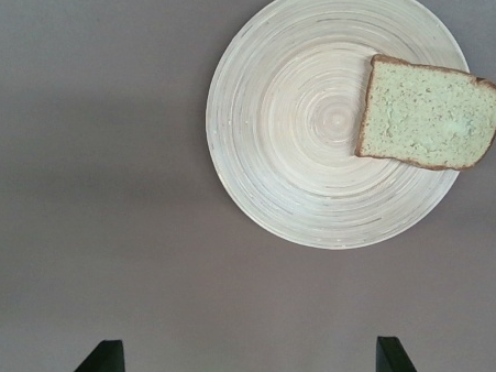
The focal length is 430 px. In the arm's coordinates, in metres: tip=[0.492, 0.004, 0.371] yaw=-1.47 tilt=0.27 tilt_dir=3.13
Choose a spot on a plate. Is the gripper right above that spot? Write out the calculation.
Plate: pixel (308, 124)
Spot straight below the gripper: (279, 131)
Gap right in the image ≈ 0.034 m
Gap up in the image ≈ 0.007 m
Image right, in the arm's axes = (cos(yaw), sin(yaw)) = (cos(-1.47), sin(-1.47)) = (0.101, -0.995)
Image up, in the arm's axes = (-sin(yaw), cos(yaw)) = (0.995, 0.101)
Move = gap right · image right + gap up · image up = 0.034 · (0.101, -0.995) + 0.007 · (0.995, 0.101) = (0.010, -0.033) m
Target = tip + move = (0.492, 0.004) + (0.010, -0.033) = (0.502, -0.029) m
Length of the move = √(0.010² + (-0.033)²) = 0.034 m
Lined up (within 0.02 m)? 0.034 ≥ 0.02, so no
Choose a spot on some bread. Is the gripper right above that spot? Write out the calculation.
Bread: pixel (428, 113)
Spot straight below the gripper: (279, 131)
Gap right in the image ≈ 0.162 m
Gap up in the image ≈ 0.026 m
Image right, in the arm's axes = (cos(yaw), sin(yaw)) = (cos(-1.47), sin(-1.47)) = (0.101, -0.995)
Image up, in the arm's axes = (-sin(yaw), cos(yaw)) = (0.995, 0.101)
Move = gap right · image right + gap up · image up = 0.162 · (0.101, -0.995) + 0.026 · (0.995, 0.101) = (0.042, -0.159) m
Target = tip + move = (0.492, 0.004) + (0.042, -0.159) = (0.534, -0.155) m
Length of the move = √(0.042² + (-0.159)²) = 0.164 m
Lined up (within 0.02 m)? 0.164 ≥ 0.02, so no
